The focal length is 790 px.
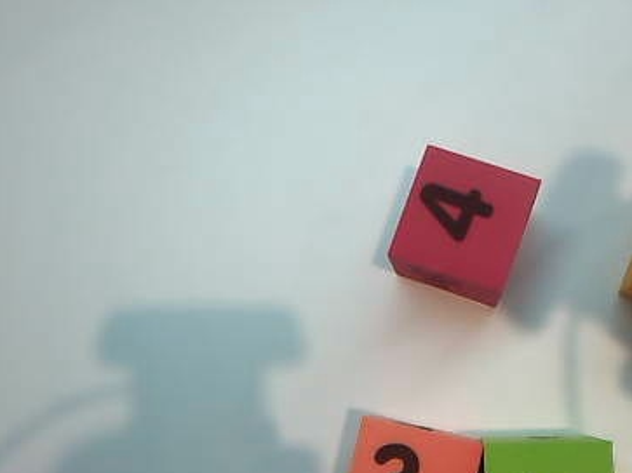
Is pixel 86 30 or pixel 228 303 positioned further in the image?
pixel 86 30

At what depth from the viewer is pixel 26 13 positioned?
17.17 inches

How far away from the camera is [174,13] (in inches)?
16.64

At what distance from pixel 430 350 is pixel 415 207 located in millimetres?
76

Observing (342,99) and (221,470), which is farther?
(342,99)

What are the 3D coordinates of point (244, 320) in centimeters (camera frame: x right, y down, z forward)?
(-3.4, 4.1, 38.3)

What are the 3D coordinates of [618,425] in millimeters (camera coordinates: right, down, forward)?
(138, 86, 343)

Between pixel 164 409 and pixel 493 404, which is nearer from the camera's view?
pixel 493 404

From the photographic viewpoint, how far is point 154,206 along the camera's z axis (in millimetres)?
403

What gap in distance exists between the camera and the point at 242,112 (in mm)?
406

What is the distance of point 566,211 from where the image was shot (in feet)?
1.21

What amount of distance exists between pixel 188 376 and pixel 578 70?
239mm

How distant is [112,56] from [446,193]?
0.644 ft

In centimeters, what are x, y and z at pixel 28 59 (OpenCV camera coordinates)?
(-14.4, -8.8, 43.0)

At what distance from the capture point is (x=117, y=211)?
0.41 m

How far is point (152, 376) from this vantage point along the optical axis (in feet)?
1.26

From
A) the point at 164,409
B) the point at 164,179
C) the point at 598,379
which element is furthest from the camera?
the point at 164,179

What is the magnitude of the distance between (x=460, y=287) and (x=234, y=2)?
19.0 cm

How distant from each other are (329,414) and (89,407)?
4.56 inches

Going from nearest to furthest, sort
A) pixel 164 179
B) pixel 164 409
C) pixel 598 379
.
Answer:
pixel 598 379 → pixel 164 409 → pixel 164 179

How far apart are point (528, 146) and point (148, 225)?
18.9 cm

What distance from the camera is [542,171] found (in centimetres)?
37.4

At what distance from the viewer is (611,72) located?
1.242ft
